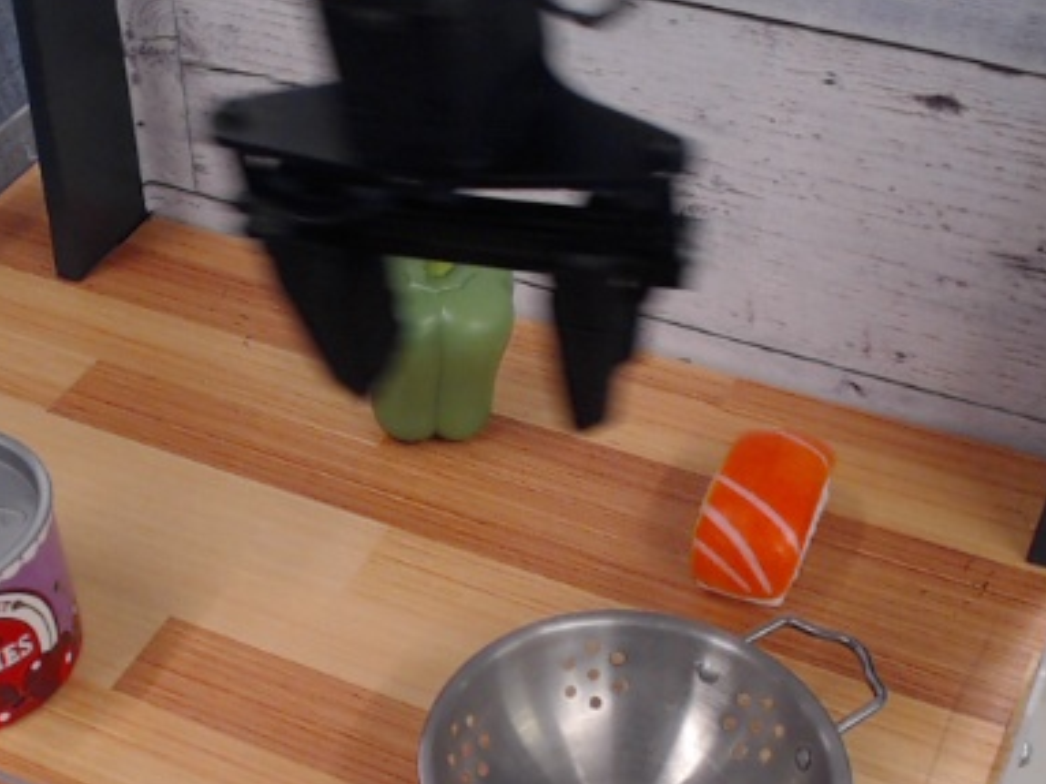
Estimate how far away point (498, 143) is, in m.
0.325
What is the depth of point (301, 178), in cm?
34.9
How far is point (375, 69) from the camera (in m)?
0.309
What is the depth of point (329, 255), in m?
0.358
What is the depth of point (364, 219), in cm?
34.9
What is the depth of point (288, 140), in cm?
33.8
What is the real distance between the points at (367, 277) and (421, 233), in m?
0.035
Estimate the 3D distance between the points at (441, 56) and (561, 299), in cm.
5.6
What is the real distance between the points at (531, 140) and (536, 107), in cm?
1.1
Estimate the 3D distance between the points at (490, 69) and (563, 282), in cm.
4.3
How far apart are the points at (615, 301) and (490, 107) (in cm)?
4.5
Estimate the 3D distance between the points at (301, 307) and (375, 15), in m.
0.078
